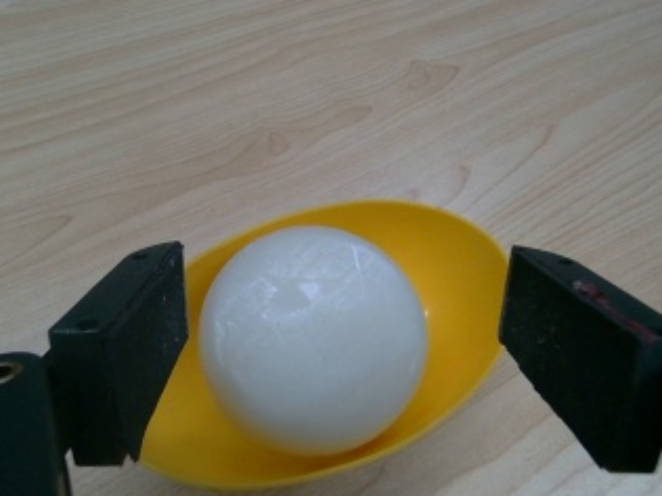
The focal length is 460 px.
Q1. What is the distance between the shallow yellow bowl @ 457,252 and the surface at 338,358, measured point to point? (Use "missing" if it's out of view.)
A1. 6.2 centimeters

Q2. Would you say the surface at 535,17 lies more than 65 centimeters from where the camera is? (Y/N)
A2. N

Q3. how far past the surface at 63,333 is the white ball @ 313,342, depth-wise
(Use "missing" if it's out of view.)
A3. 5.7 centimeters

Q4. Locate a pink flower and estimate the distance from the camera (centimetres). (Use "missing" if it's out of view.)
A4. missing

